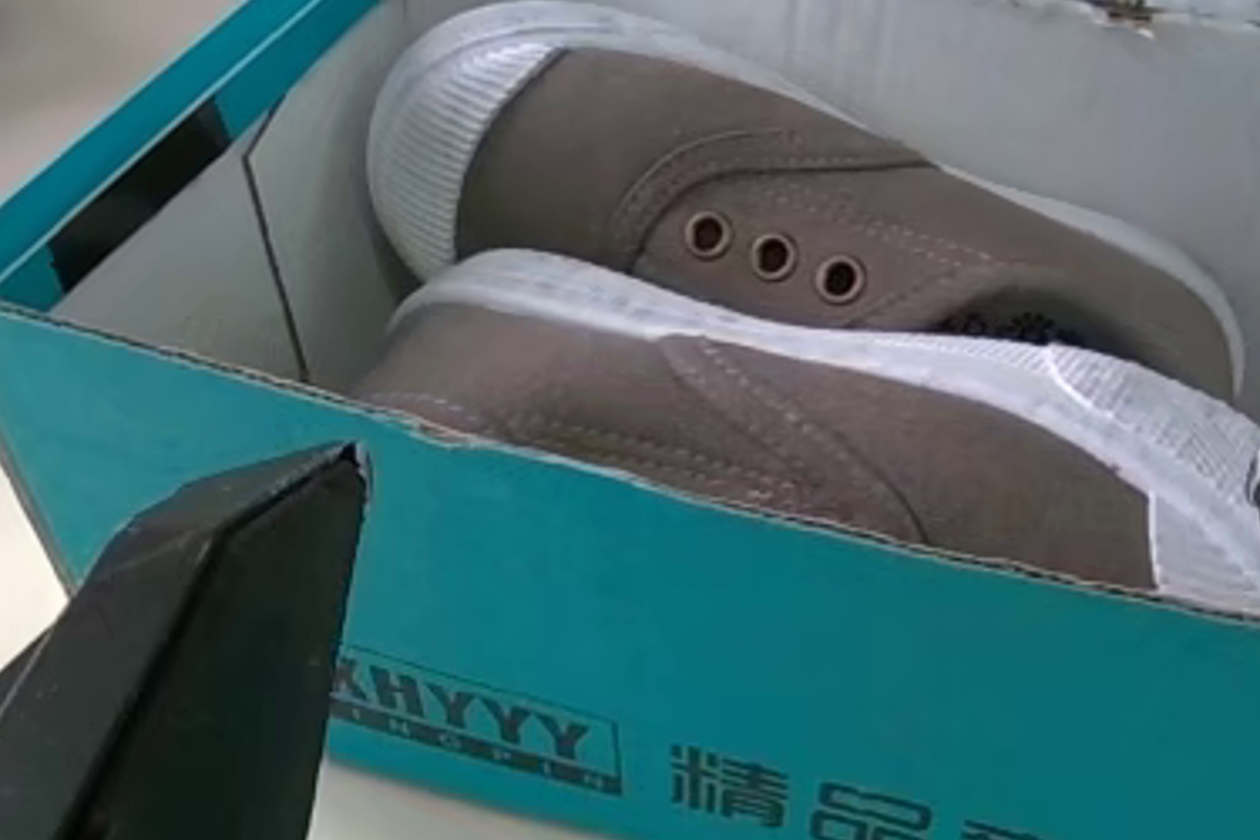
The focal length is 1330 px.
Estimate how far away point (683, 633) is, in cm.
15.8
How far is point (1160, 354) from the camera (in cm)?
21.2
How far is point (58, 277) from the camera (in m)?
0.172
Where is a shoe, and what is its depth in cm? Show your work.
Location: (566, 129)
Opposite edges: (375, 124), (1153, 238)
Size in pixels = sqrt((1153 - 375)**2 + (238 - 124)**2) = 786 px
Actual size ~ 14.2 cm
Distance = focal length * actual size / size in pixels = 1330 * 14.2 / 786 = 24.0 cm
